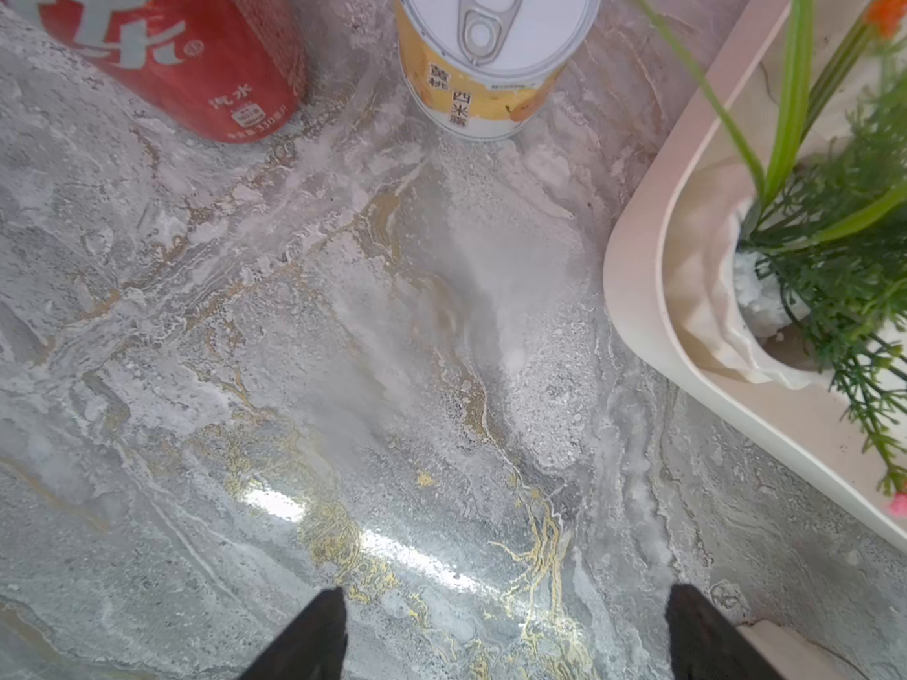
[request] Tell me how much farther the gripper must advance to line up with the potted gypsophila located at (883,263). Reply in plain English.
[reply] Close to 5.6 centimeters.
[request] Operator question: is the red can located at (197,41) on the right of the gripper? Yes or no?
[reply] no
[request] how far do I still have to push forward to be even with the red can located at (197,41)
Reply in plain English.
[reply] 8.4 centimeters forward.
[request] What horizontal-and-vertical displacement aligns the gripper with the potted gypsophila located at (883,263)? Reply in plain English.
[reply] Translate 10.3 centimeters to the right and 5.6 centimeters up.
